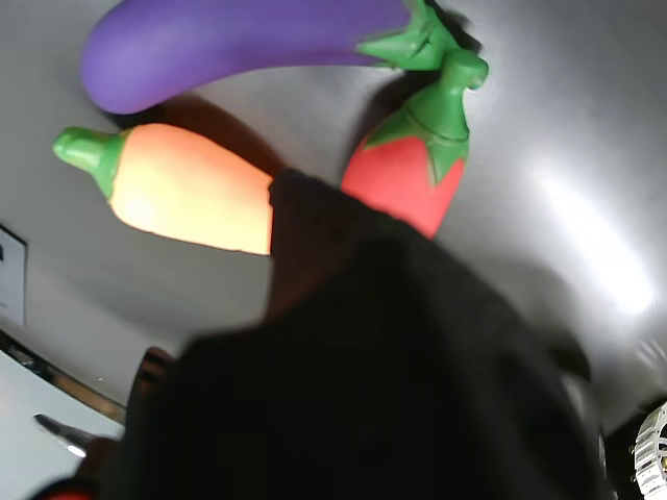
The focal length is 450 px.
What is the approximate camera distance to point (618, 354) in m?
0.259

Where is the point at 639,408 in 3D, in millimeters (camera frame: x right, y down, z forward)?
(301, 148, 310)

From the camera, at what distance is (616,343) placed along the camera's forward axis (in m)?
0.250

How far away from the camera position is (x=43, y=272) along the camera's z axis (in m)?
0.283

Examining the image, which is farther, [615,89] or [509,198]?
[509,198]

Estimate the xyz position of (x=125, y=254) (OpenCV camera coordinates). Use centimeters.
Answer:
(-11.9, 0.1, 25.2)

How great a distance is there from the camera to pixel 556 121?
153 millimetres

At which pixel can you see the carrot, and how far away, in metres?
(187, 188), 0.167 metres

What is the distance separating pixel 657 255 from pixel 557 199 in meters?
0.086

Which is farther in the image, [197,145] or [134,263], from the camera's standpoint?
[134,263]

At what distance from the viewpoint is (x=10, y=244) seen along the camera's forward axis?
26.2 centimetres

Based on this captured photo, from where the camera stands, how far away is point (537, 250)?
0.203m

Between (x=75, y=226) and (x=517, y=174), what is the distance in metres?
0.244

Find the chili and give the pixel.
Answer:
(413, 183)

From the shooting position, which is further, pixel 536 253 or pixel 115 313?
pixel 115 313

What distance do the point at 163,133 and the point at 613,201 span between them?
0.201 meters

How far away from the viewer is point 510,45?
13.6cm

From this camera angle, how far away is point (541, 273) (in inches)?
8.41

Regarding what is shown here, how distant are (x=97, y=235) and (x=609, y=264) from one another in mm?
294
